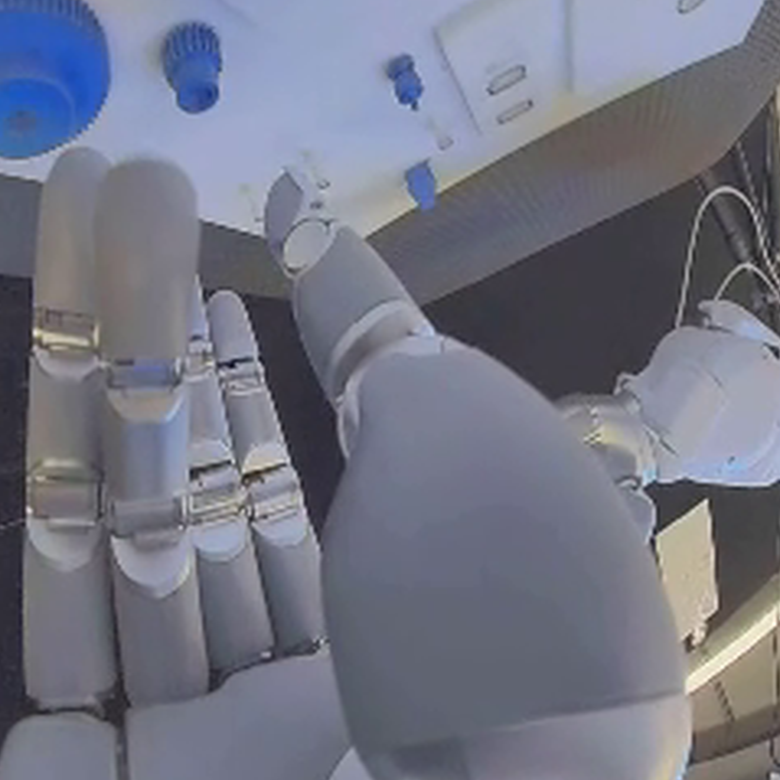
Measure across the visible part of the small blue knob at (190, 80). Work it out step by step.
True size ~ 2.7 cm
Opposite edges: (190, 24), (190, 112)
Apparent size = 112 - 24 = 88 px
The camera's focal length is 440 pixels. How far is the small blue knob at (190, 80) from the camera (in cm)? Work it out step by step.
Depth = focal length * true size / apparent size = 440 * 2.7 / 88 = 13.5 cm
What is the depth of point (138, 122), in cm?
16.2
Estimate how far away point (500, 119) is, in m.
0.251
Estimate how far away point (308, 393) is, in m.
1.050
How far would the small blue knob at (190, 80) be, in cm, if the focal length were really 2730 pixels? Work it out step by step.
Depth = focal length * true size / apparent size = 2730 * 2.7 / 88 = 83.8 cm
